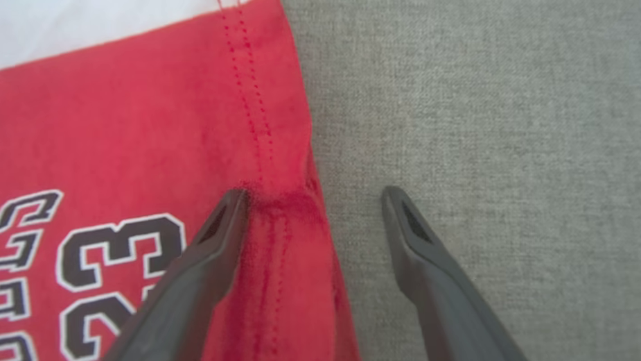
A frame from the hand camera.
Find the garment and give the pixel. (55, 121)
What's the depth to pixel (446, 139) in mm? 100 millimeters
How far back from the lens is pixel (596, 17) in mm? 107 millimeters
